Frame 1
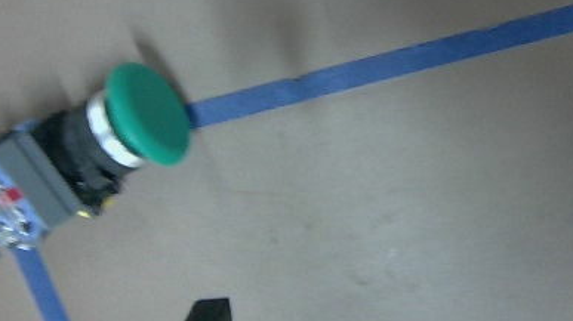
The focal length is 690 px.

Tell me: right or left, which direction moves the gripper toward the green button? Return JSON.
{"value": "left"}

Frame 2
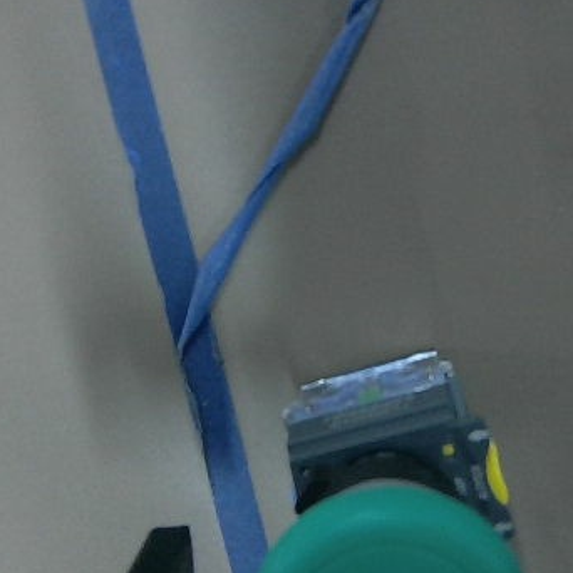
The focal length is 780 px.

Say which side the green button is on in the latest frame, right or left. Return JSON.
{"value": "right"}

